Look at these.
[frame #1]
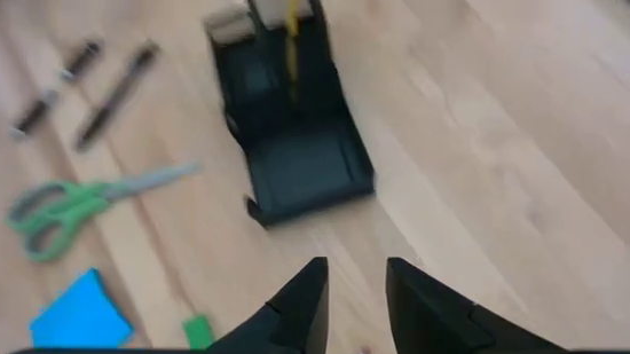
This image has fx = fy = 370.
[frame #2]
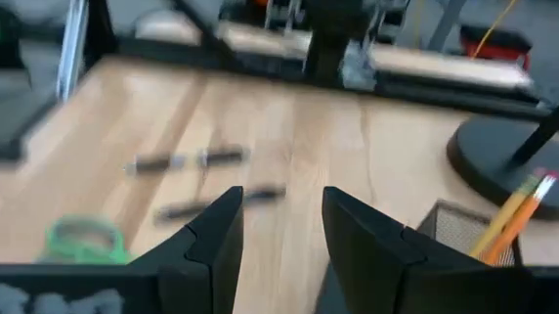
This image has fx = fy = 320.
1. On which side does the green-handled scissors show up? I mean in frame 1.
left
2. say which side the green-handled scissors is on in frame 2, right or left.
left
